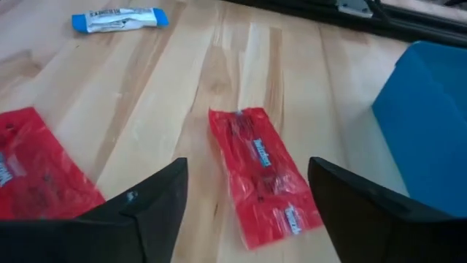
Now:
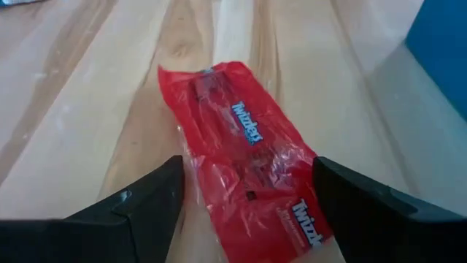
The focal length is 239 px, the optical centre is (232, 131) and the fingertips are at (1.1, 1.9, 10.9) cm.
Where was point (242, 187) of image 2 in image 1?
[255, 193]
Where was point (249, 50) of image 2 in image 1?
[264, 93]
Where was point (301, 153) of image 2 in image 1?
[295, 177]
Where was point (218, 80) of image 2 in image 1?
[246, 121]
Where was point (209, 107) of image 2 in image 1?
[238, 139]
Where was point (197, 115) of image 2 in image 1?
[231, 143]
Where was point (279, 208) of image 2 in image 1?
[277, 209]
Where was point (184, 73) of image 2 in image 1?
[223, 112]
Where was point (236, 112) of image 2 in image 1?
[256, 145]
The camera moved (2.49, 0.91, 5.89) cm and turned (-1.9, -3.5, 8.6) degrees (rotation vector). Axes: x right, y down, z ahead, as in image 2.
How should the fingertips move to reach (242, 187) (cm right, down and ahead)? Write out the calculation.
Match in image 1: (255, 193)
Lens distortion: small
Without the rotation = (255, 193) rotated by (1.9, 3.5, -8.6) degrees = (278, 180)
Shift in x = 278 − 242 = 36 px
Pixels from centre = 278 − 232 = 46 px
Depth = (focal length × move right − pixels from centre × move ahead) / shift = (239 × 2.49 − 46 × 5.89) / 36 = (595.11 − 270.94) / 36 = 324.17 / 36 = 9.0 cm
Right of the camera = (x − centre x) × depth / focal length = (242 − 232) × 9.0 / 239 = 0.4 cm
Down from the camera = (y − centre y) × depth / focal length = (187 − 131) × 9.0 / 239 = 2.1 cm
From the fingertips = (right, down, depth) − fingertips = (0.4, 2.1, 9.0) − (1.1, 1.9, 10.9) = (-0.7, 0.2, -1.9) cm
Between the fingers? yes
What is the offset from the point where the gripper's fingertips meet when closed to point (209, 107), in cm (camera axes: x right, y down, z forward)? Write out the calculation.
Match in image 1: (238, 139)
Lens distortion: small
Without the rotation = (238, 139) rotated by (1.9, 3.5, -8.6) degrees = (253, 129)
Shift in x = 253 − 209 = 44 px
Pixels from centre = 253 − 232 = 21 px
Depth = (focal length × move right − pixels from centre × move ahead) / shift = (239 × 2.49 − 21 × 5.89) / 44 = (595.11 − 123.69) / 44 = 471.42 / 44 = 10.7 cm
Right of the camera = (x − centre x) × depth / focal length = (209 − 232) × 10.7 / 239 = -1.0 cm
Down from the camera = (y − centre y) × depth / focal length = (107 − 131) × 10.7 / 239 = -1.1 cm
From the fingertips = (right, down, depth) − fingertips = (-1.0, -1.1, 10.7) − (1.1, 1.9, 10.9) = (-2.1, -3.0, -0.2) cm
Between the fingers? no
